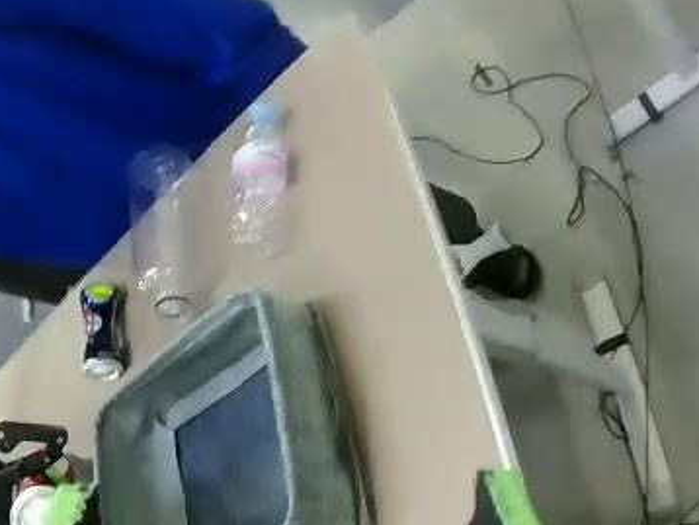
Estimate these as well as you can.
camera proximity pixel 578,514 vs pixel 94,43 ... Pixel 94,43.
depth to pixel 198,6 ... 77 centimeters.
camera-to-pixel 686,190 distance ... 117 centimeters.
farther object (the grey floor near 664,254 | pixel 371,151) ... The grey floor near 664,254.
